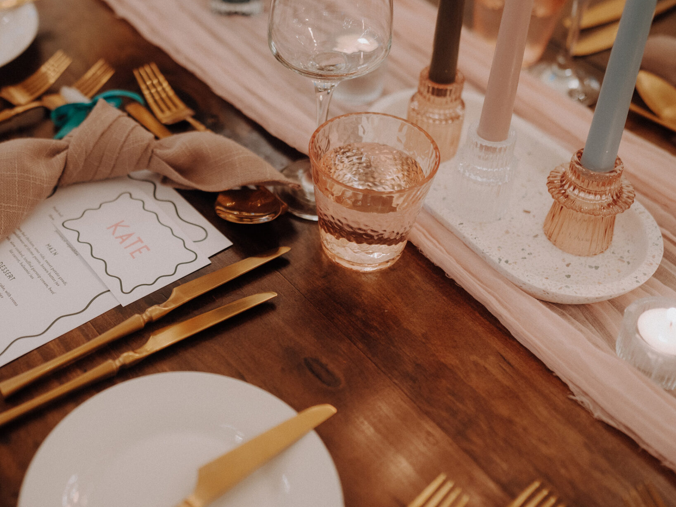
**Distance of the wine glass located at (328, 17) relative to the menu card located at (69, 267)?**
Approx. 24.2cm.

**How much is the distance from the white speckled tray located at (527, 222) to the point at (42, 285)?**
Approx. 33.3cm.

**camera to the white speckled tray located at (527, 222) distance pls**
Approx. 69.6cm.

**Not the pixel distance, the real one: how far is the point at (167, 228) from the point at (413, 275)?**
Approx. 17.1cm.

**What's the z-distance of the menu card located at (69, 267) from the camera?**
Approx. 67.1cm.

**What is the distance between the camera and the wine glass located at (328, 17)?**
Approx. 67.6cm.

